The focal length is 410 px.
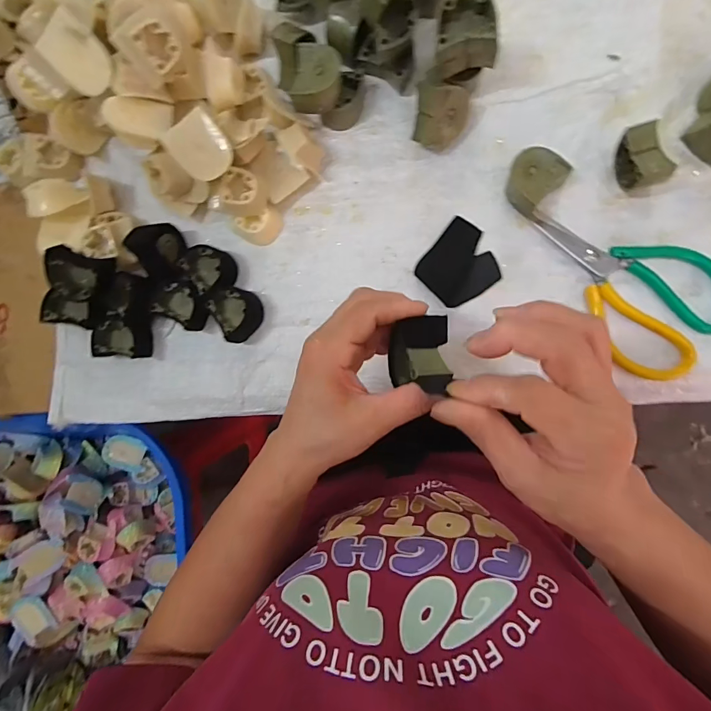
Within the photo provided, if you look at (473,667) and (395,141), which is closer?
(473,667)

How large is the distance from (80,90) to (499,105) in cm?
35.9

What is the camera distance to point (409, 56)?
1.172ft

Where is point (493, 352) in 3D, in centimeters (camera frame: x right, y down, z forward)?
(7.1, -0.2, 20.8)

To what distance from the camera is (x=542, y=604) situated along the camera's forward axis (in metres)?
0.205

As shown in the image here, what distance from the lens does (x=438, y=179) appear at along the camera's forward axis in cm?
37.6

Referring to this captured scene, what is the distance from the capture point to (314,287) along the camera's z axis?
15.43 inches

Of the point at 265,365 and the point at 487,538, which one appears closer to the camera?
the point at 487,538

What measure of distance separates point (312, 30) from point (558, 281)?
0.312 metres

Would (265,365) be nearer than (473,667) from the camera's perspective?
No

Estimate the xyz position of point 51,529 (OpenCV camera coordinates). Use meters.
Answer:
(-0.381, 0.218, 0.511)

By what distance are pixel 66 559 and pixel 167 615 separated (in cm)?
35.6

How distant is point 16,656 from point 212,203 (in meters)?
0.653

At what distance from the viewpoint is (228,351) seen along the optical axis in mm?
398

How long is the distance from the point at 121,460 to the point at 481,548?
1.661 ft

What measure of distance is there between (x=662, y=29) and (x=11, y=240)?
0.645 metres

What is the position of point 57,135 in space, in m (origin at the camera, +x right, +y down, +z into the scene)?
(-0.290, -0.214, 0.396)

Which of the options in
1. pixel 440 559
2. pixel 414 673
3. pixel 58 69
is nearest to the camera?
pixel 414 673

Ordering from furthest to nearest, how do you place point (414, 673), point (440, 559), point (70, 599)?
1. point (70, 599)
2. point (440, 559)
3. point (414, 673)

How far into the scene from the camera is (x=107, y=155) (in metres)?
0.413

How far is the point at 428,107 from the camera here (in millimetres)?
342

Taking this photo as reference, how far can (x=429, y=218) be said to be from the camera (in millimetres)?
376

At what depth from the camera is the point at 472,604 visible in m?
0.210
